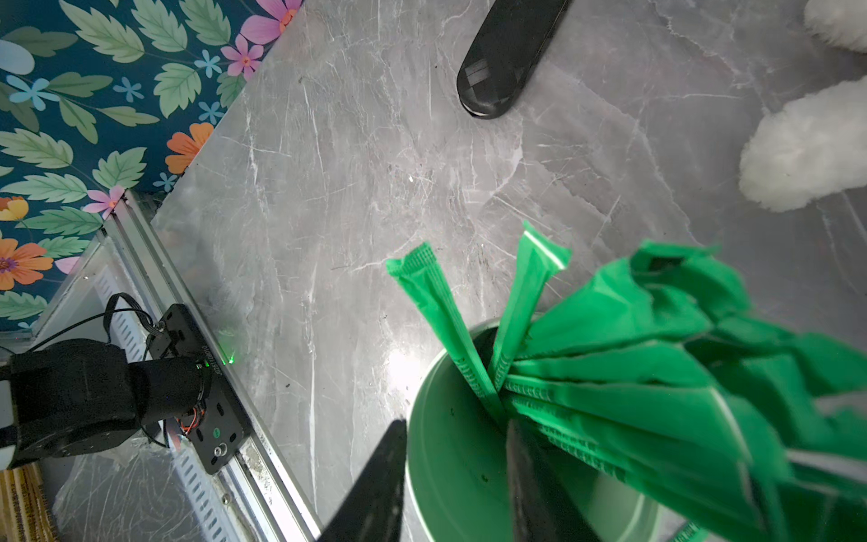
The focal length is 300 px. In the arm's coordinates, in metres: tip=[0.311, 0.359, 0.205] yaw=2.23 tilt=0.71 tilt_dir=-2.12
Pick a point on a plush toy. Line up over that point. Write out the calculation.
Plush toy: pixel (805, 153)
Where the gripper would land: (510, 364)
Offset right in the picture: about 0.191 m
Offset up in the picture: about 0.133 m
Picture right, in the arm's axes = (cos(yaw), sin(yaw)) = (cos(2.23), sin(2.23)) = (-0.612, 0.790)
Picture up, in the arm's axes = (-sin(yaw), cos(yaw)) = (-0.790, -0.612)
Move = offset right * picture right + offset up * picture up = 0.191 * (-0.612, 0.790) + 0.133 * (-0.790, -0.612) = (-0.222, 0.069) m
New position = tip + move = (0.311, 0.359) + (-0.222, 0.069) = (0.089, 0.428) m
Length of the move = sqrt((-0.222)^2 + 0.069^2) = 0.232 m
Lined up to begin with (within 0.02 m)? 0.232 >= 0.02, so no
